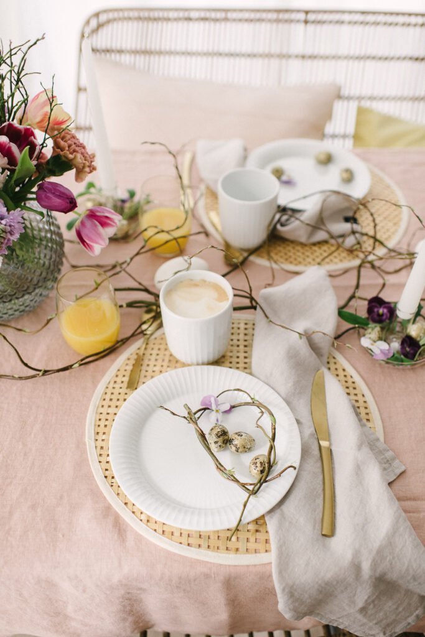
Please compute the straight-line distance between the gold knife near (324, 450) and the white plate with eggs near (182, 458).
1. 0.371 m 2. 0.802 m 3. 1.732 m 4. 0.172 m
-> 4
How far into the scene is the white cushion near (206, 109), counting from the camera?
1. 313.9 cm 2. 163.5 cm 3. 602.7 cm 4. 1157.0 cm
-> 2
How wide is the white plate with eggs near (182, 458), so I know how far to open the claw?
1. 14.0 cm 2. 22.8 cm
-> 2
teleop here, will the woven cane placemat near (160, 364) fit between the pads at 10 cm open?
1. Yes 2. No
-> 2
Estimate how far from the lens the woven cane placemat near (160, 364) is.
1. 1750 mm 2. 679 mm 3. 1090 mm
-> 3
